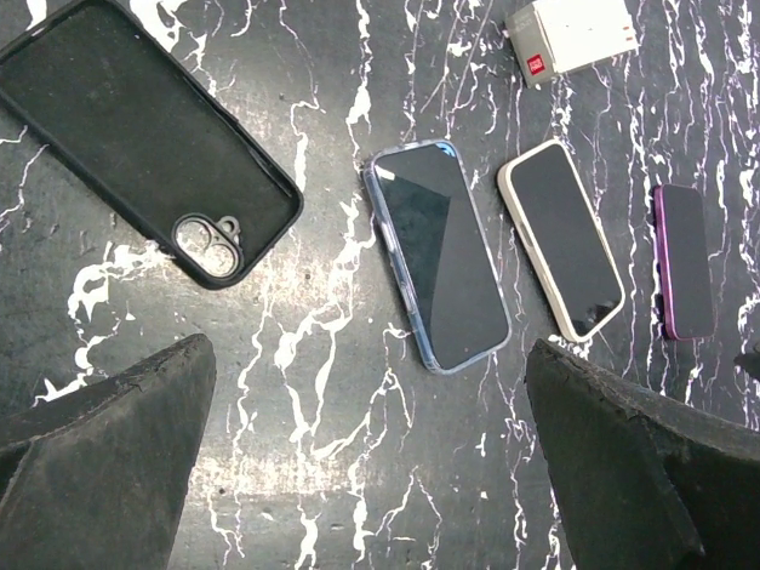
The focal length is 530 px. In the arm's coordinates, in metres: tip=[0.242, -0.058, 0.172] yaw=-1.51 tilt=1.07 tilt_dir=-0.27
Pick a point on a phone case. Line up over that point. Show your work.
Phone case: pixel (203, 178)
Where the gripper would land: (225, 341)
Error right in the image: about -0.016 m
Error up in the image: about 0.087 m
Image right, in the arm's axes = (cos(yaw), sin(yaw)) = (cos(-1.51), sin(-1.51)) = (0.061, -0.998)
Image up, in the arm's axes = (-sin(yaw), cos(yaw)) = (0.998, 0.061)
Move = error right * image right + error up * image up = -0.016 * (0.061, -0.998) + 0.087 * (0.998, 0.061) = (0.086, 0.021) m
New position = tip + move = (0.242, -0.058) + (0.086, 0.021) = (0.328, -0.037) m
Distance to move = sqrt(0.086^2 + 0.021^2) = 0.089 m
Already lined up (within 0.02 m)? 0.089 >= 0.02, so no
